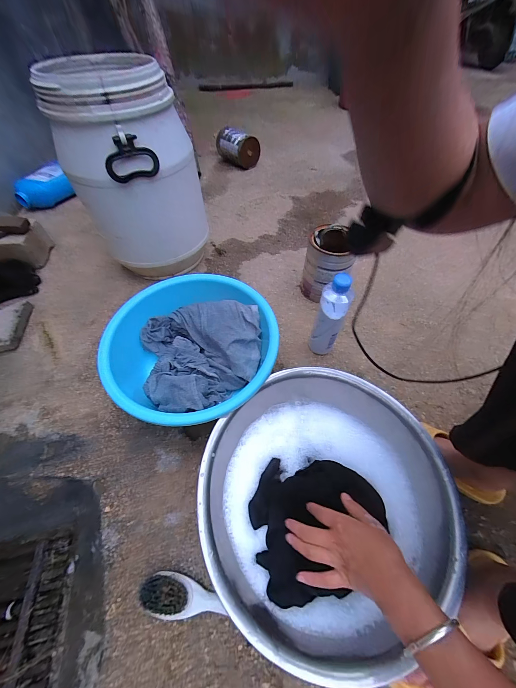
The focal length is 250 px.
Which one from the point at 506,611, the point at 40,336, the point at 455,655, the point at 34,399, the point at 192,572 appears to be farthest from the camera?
the point at 40,336

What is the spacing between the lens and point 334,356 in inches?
24.22

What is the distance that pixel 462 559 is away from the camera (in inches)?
12.60

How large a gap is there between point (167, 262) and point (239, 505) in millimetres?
610

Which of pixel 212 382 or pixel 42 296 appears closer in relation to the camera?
pixel 212 382

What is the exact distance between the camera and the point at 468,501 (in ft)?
1.472

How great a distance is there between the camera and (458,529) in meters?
0.339

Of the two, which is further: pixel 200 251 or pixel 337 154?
pixel 337 154

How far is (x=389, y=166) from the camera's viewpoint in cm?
19.0

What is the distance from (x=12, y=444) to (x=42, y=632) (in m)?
0.318

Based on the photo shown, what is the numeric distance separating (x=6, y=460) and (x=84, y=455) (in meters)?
0.147

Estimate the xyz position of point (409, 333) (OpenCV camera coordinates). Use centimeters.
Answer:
(39.5, -2.8, 65.0)

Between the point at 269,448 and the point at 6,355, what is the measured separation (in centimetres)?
67.8

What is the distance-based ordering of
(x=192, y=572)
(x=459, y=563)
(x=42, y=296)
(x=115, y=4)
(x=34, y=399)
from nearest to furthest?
(x=459, y=563) → (x=192, y=572) → (x=34, y=399) → (x=42, y=296) → (x=115, y=4)

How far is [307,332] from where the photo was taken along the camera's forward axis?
65.5cm

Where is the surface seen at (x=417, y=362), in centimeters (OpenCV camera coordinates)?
(38.4, 4.5, 60.0)

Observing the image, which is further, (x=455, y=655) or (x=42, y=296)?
(x=42, y=296)

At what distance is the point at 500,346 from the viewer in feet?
2.043

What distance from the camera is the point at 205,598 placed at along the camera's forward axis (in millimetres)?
375

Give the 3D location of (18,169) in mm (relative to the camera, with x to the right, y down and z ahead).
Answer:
(-965, -703, 1004)

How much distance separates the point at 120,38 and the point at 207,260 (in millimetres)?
1643

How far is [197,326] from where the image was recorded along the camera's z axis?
0.567m

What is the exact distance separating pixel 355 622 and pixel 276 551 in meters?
0.121
